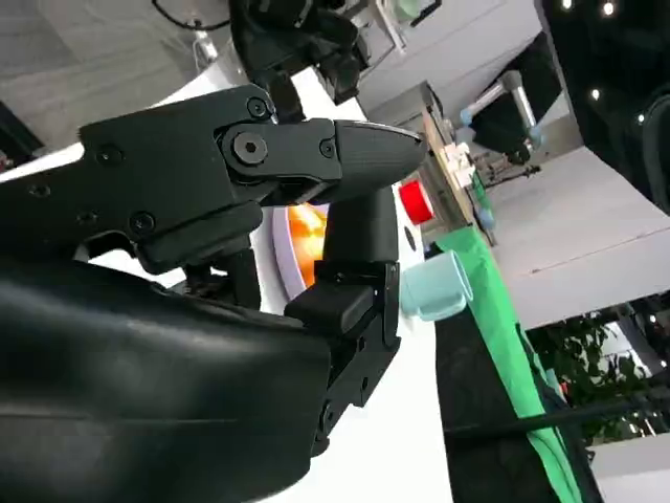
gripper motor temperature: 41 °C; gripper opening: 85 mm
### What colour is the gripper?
Black.

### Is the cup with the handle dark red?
No, it's light blue-green.

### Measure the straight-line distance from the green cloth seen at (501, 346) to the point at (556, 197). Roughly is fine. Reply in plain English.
Just about 2.0 metres.

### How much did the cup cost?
Can't tell from the photo.

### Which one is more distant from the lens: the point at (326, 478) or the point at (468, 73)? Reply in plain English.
That's the point at (468, 73).

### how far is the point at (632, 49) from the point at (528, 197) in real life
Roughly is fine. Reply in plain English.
They're about 1.7 metres apart.

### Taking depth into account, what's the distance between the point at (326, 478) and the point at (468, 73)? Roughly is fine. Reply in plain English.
2.9 metres

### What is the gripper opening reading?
85 mm.

